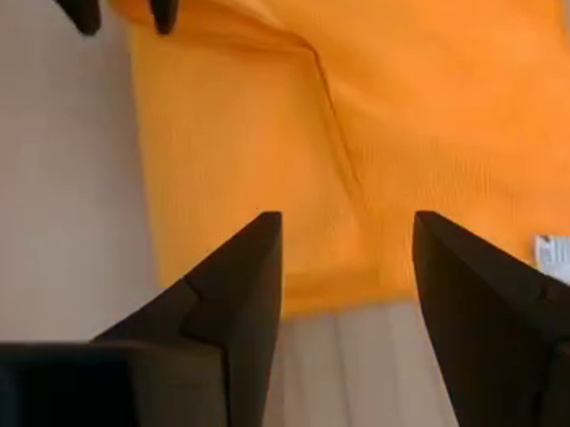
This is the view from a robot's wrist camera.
- Determine how far the end effector tips are from the low ridge at pixel (262, 31). In cm, please. Roughly is fine. Digits only.
= 14
